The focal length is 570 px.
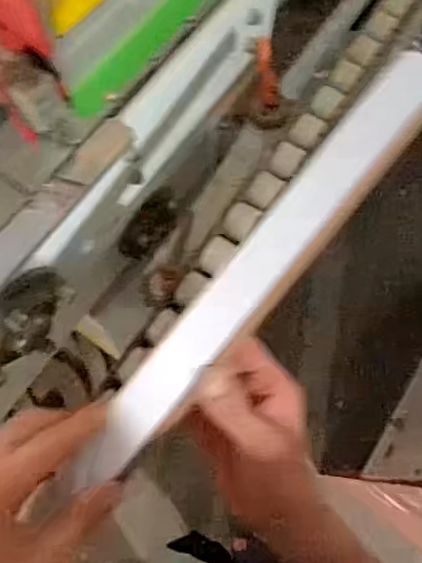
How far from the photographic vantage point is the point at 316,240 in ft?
1.19

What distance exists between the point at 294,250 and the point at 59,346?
51.2 cm

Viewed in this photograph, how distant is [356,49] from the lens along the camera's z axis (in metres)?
0.62

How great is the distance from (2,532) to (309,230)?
24.6 cm

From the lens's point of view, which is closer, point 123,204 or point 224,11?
point 224,11

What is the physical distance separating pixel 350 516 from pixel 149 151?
33.07 inches

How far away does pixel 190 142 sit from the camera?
2.501 ft

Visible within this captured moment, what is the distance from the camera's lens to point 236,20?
2.203 ft

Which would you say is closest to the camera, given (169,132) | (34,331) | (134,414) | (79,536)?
(79,536)

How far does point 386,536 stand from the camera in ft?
3.62

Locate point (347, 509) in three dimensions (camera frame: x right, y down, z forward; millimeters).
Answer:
(268, 443, 1146)

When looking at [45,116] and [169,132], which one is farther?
[169,132]

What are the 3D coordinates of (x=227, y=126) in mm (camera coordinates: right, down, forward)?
(23, -213, 773)

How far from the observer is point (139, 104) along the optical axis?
58.0 centimetres

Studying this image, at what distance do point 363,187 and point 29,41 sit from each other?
264 mm

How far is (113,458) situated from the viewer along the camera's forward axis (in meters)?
0.37

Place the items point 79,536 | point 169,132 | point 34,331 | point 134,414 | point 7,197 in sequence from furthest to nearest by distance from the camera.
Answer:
point 169,132 > point 34,331 > point 7,197 > point 134,414 > point 79,536

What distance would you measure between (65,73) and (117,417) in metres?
0.28

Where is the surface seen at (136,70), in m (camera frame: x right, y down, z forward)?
(-0.073, -0.206, 0.545)

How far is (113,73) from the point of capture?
52.1cm

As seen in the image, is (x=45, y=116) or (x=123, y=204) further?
(x=123, y=204)

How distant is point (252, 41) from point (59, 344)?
482 millimetres

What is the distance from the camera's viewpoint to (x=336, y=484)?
3.832 feet
